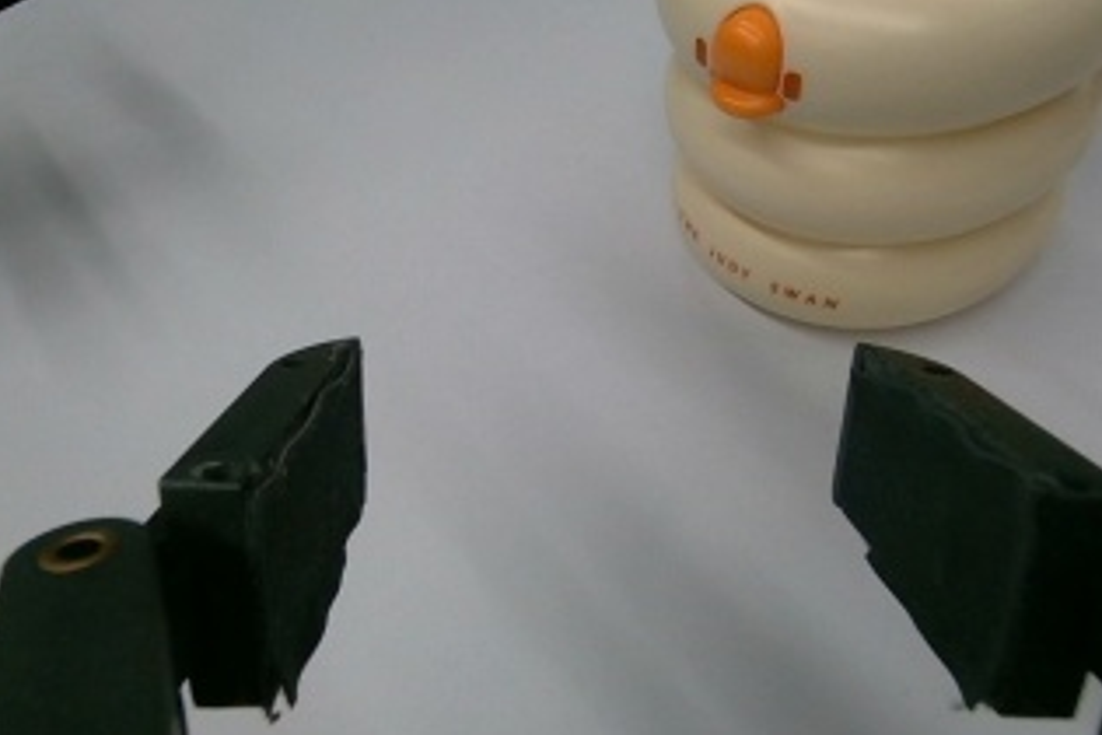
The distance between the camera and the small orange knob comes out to 0.148 m.
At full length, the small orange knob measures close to 0.021 m.
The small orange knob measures 0.014 m across.
